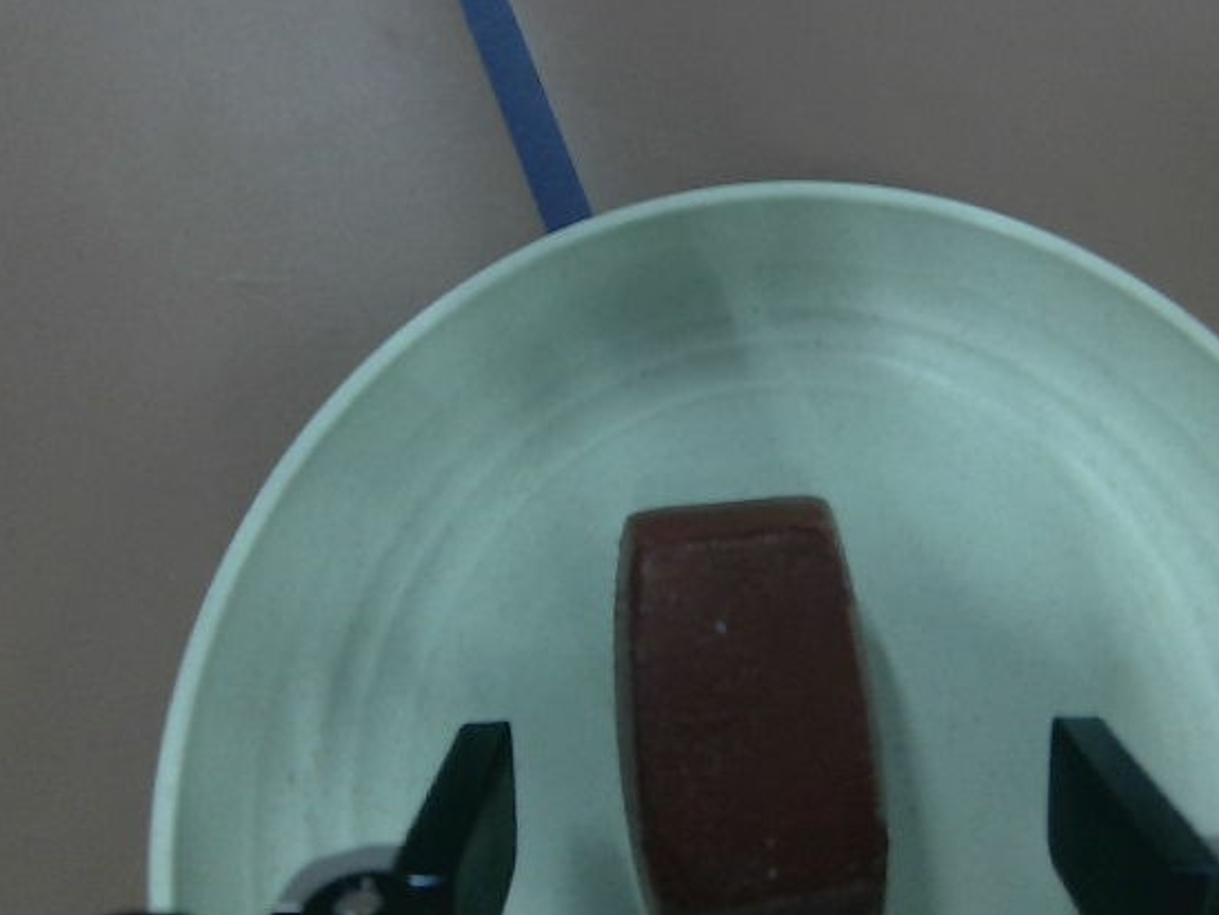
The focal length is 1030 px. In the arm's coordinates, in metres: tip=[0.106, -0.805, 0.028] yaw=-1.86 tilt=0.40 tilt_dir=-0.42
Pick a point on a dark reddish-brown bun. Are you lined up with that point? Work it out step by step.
Dark reddish-brown bun: pixel (751, 694)
Going straight down, the gripper lands at: (776, 756)
Gap right in the image ≈ -0.006 m
Gap up in the image ≈ 0.010 m
Image right, in the arm's axes = (cos(yaw), sin(yaw)) = (cos(-1.86), sin(-1.86)) = (-0.285, -0.958)
Image up, in the arm's axes = (-sin(yaw), cos(yaw)) = (0.958, -0.285)
Move = gap right * image right + gap up * image up = -0.006 * (-0.285, -0.958) + 0.010 * (0.958, -0.285) = (0.011, 0.003) m
Target = tip + move = (0.106, -0.805) + (0.011, 0.003) = (0.117, -0.802) m
Distance to move = sqrt(0.011^2 + 0.003^2) = 0.011 m
Lined up (within 0.02 m)? 0.011 < 0.02, so yes
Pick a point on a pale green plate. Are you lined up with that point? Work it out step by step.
Pale green plate: pixel (980, 431)
Going straight down, the gripper lands at: (776, 756)
Gap right in the image ≈ 0.042 m
Gap up in the image ≈ 0.056 m
Image right, in the arm's axes = (cos(yaw), sin(yaw)) = (cos(-1.86), sin(-1.86)) = (-0.285, -0.958)
Image up, in the arm's axes = (-sin(yaw), cos(yaw)) = (0.958, -0.285)
Move = gap right * image right + gap up * image up = 0.042 * (-0.285, -0.958) + 0.056 * (0.958, -0.285) = (0.042, -0.056) m
Target = tip + move = (0.106, -0.805) + (0.042, -0.056) = (0.148, -0.861) m
Distance to move = sqrt(0.042^2 + (-0.056)^2) = 0.070 m
Lined up (within 0.02 m)? 0.070 >= 0.02, so no
